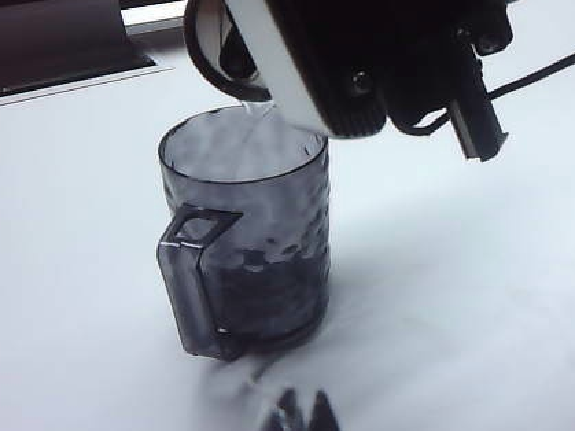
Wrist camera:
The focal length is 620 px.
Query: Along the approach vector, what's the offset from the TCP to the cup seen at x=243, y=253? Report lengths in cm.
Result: 15 cm
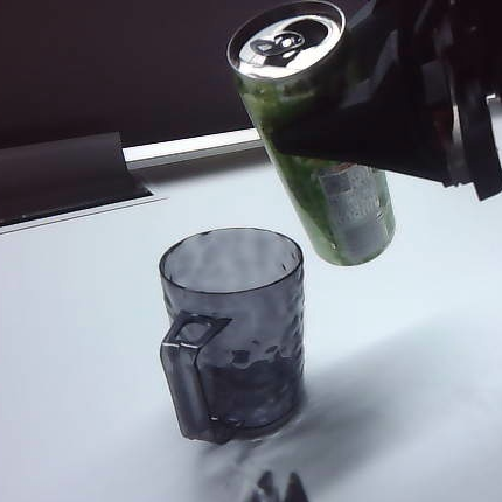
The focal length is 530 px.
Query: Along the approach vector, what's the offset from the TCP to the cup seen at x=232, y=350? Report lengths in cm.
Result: 15 cm
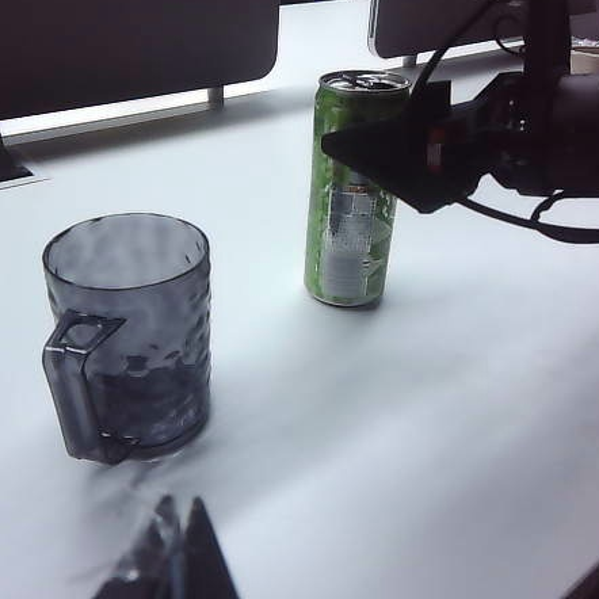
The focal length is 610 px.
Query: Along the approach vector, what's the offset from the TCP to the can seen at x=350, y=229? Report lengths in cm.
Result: 27 cm
